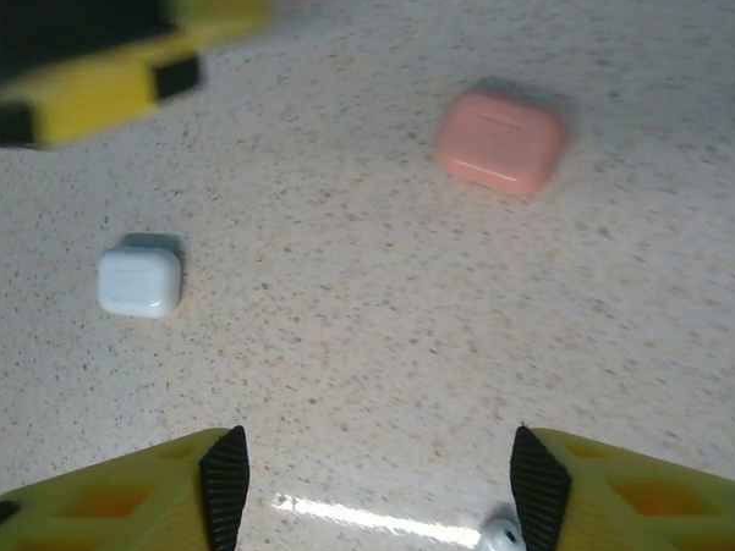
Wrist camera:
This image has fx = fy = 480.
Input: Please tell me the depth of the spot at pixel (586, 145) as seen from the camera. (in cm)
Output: 23.7cm.
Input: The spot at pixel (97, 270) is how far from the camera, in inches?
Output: 13.2in.
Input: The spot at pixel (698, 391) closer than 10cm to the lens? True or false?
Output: False.
